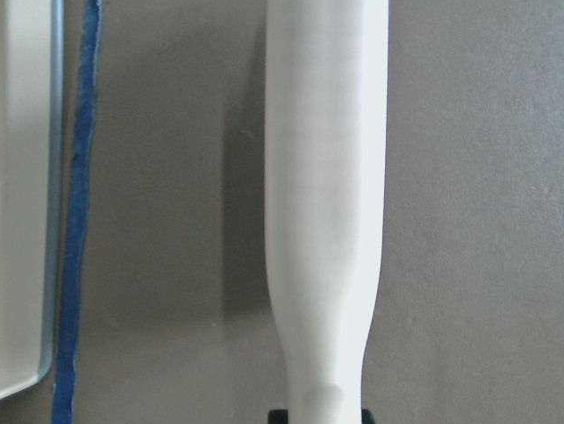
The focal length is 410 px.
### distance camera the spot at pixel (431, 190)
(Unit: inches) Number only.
7.9

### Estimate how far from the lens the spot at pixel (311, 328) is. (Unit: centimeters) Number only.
10.8

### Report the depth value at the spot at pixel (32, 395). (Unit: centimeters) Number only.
19.7

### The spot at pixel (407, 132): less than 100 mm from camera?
No.

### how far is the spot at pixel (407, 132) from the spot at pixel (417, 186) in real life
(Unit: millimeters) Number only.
27

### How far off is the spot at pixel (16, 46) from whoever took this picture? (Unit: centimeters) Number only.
20.1

